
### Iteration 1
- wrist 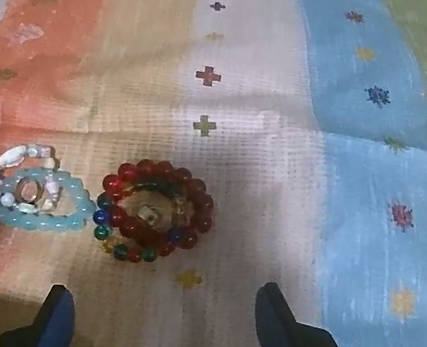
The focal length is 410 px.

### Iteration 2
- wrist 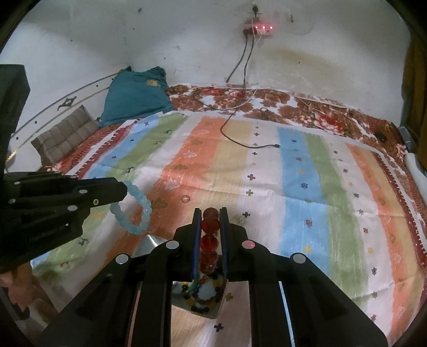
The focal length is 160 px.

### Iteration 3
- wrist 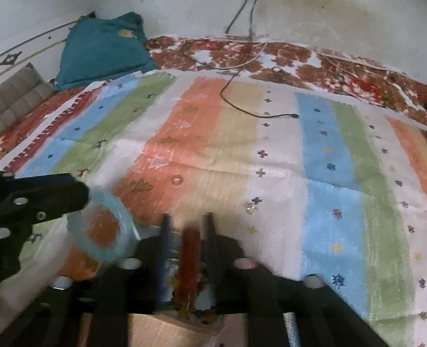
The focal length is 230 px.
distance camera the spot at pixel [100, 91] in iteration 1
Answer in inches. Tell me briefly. 12.3 inches or so.
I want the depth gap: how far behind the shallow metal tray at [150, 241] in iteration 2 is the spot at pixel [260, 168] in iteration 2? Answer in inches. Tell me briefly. by 7.8 inches
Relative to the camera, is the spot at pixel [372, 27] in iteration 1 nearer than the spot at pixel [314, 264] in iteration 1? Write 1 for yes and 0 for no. 0
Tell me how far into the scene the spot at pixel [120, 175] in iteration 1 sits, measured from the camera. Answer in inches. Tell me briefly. That's 10.7 inches.
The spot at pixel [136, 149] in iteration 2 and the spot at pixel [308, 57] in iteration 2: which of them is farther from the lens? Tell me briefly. The farther one is the spot at pixel [308, 57] in iteration 2.
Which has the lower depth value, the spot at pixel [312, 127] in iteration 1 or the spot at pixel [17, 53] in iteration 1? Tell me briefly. Going with the spot at pixel [312, 127] in iteration 1.
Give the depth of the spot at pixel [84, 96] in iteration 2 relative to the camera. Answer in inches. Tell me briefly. Approximately 27.3 inches.
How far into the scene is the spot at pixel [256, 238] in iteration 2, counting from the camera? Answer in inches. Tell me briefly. Roughly 11.3 inches from the viewpoint.
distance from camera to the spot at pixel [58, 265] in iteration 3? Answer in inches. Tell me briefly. Looks like 9.5 inches.
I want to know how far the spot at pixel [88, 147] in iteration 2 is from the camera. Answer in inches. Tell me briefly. Looks like 21.8 inches.
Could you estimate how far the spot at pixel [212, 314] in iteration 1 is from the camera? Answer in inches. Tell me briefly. Roughly 8.7 inches from the viewpoint.
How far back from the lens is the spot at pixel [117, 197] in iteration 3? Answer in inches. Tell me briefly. I'd say 13.5 inches.
